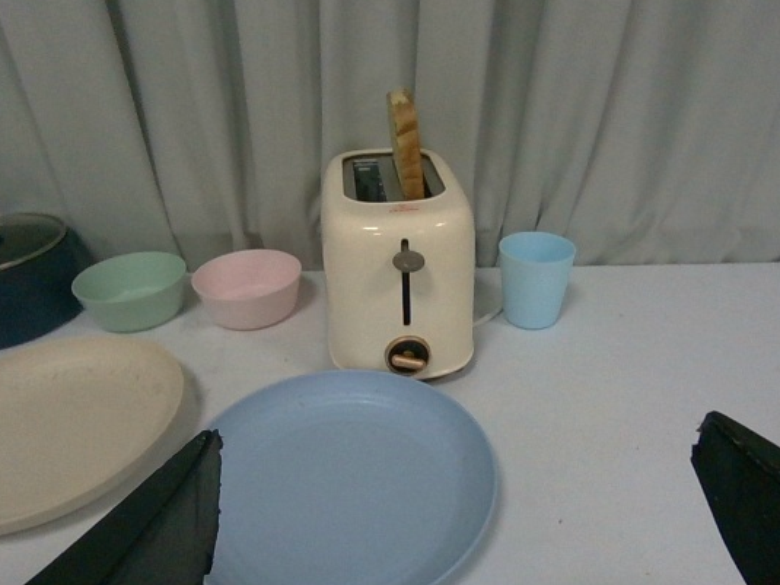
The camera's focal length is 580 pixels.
Q1. how far do my fingers have to go to hit the light blue round matte plate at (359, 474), each way
A1. left 0.03 m, down 0.26 m, forward 0.23 m

